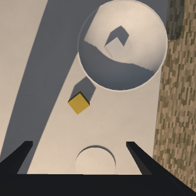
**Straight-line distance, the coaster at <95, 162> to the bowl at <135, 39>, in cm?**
About 27.6 cm, straight-line.

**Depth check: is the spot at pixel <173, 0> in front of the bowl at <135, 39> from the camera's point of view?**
no

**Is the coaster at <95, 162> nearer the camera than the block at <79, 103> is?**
no

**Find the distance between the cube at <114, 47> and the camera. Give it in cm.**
Somewhere near 32.8 cm.

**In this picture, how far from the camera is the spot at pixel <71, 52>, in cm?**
I'd say 35.3 cm.

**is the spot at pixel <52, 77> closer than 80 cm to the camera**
yes

